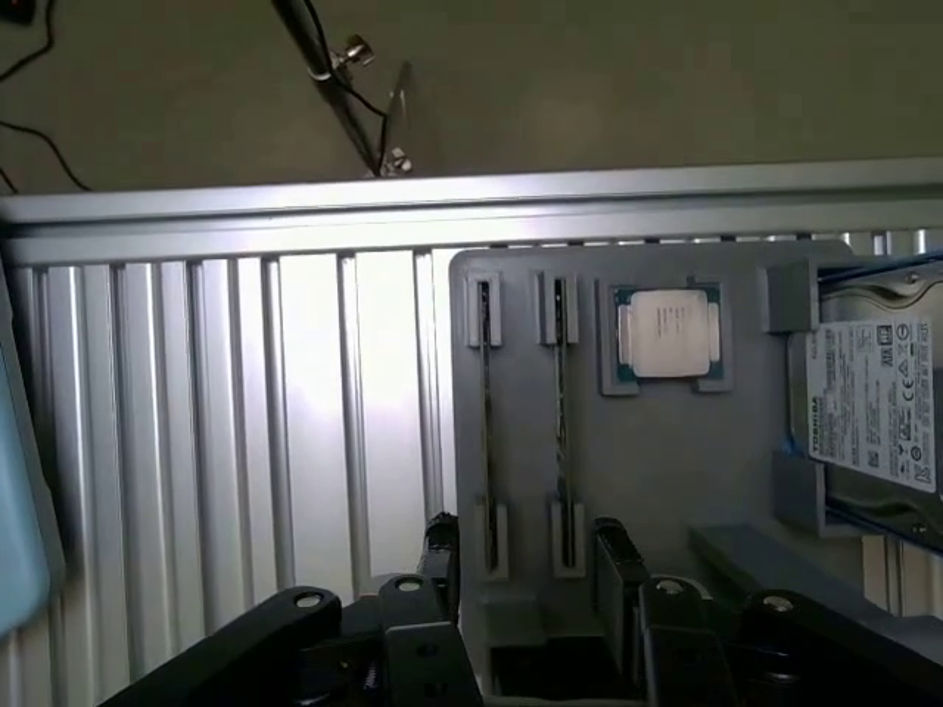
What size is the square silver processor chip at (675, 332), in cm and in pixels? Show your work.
True span ≈ 4.9 cm
Edges: (619, 335), (719, 331)
Apparent span = √((719 − 619)² + (335 − 331)²) = 100 px
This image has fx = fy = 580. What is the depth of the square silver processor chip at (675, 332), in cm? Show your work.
Depth = focal length × true span / apparent span = 580 × 4.9 / 100 = 28.4 cm
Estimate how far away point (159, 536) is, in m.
0.296
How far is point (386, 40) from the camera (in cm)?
111.7
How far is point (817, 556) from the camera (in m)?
0.292
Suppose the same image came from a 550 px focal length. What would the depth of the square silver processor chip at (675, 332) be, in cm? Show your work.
Depth = focal length × true span / apparent span = 550 × 4.9 / 100 = 26.9 cm
